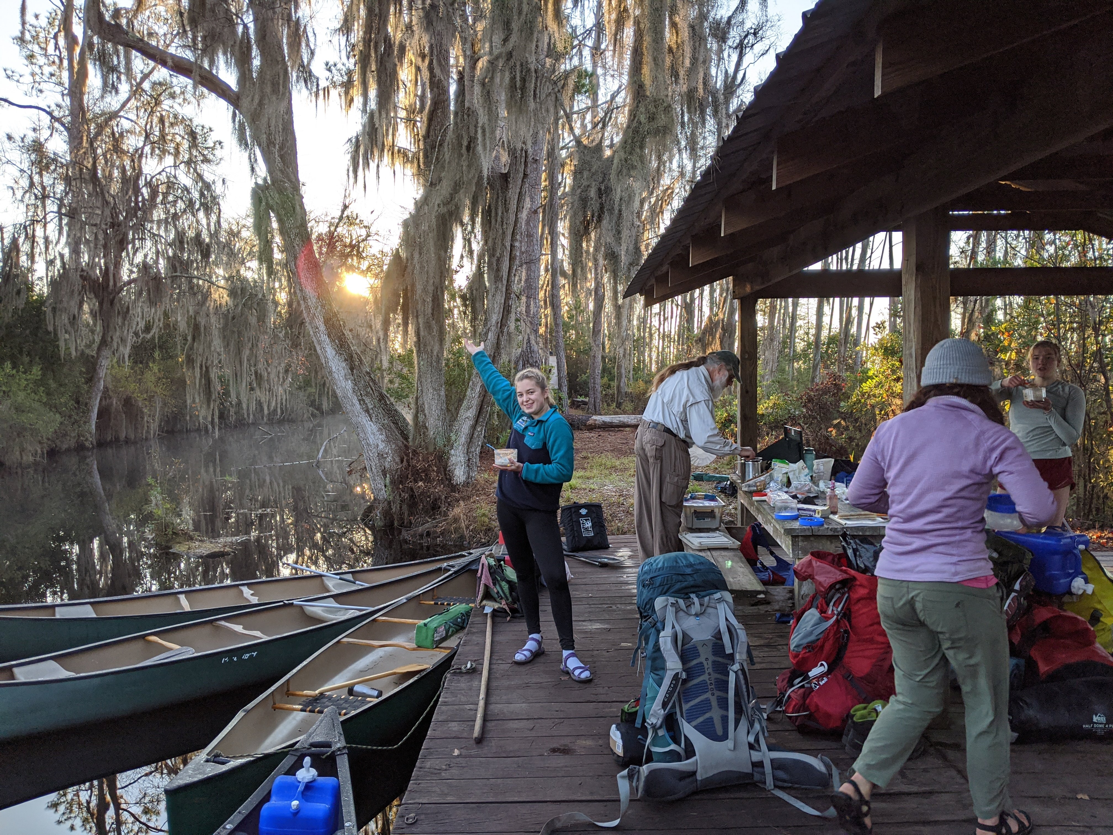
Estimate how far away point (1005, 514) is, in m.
3.031
